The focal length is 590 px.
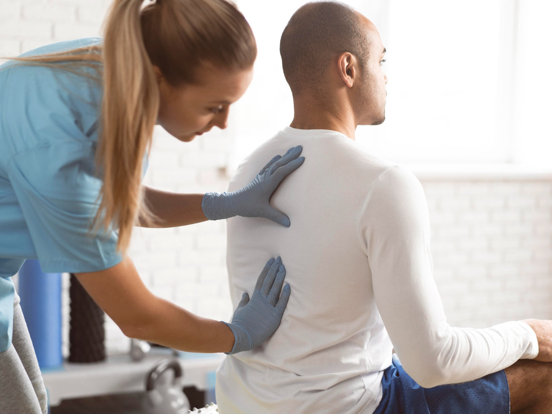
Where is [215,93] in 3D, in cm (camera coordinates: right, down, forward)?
(-9, -18, 94)

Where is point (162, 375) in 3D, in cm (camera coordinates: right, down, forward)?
(-46, 69, 242)

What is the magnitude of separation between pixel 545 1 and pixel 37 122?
3.45m

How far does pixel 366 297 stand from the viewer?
1.07m

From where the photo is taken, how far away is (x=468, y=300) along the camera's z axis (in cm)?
340

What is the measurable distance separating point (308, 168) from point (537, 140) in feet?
9.49

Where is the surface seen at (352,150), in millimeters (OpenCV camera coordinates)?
(141, -105, 1093)

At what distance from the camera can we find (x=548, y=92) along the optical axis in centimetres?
352

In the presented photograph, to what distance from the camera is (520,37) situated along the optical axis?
3631mm

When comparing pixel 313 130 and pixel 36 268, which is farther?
pixel 36 268

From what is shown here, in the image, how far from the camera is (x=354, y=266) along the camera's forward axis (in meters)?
1.05

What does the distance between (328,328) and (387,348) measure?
16 cm

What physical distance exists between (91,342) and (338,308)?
1779 mm

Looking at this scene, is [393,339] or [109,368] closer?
[393,339]

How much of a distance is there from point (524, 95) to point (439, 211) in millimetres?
992

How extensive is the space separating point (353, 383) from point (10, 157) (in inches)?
27.5

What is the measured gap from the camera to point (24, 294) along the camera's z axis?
7.79ft

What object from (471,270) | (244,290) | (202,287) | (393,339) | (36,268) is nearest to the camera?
(393,339)

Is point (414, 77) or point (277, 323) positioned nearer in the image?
point (277, 323)

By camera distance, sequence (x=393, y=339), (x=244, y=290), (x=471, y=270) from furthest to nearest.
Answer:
(x=471, y=270) > (x=244, y=290) > (x=393, y=339)

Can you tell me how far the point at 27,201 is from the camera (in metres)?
0.87

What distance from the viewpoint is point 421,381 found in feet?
3.42

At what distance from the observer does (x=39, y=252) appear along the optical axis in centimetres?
89
